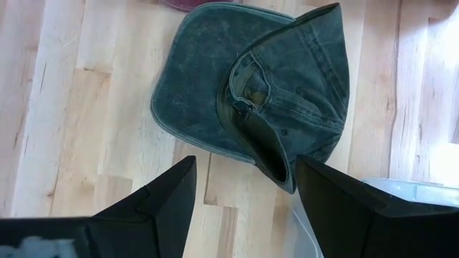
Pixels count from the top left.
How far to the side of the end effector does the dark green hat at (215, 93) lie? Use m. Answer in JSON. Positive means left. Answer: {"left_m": 0.026}
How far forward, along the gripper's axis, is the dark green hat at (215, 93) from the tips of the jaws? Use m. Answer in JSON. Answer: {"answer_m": 0.179}
